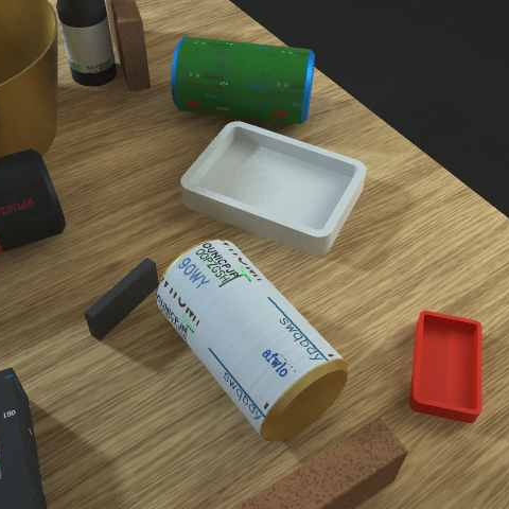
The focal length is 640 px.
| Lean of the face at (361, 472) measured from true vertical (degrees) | 89 |
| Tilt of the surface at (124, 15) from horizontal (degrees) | 0 |
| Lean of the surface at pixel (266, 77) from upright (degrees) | 42 |
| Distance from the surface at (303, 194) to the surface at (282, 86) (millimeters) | 100 |
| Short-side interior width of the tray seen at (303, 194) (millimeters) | 82 |
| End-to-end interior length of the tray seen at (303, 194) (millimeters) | 116 |
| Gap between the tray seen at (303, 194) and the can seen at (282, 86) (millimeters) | 13 |
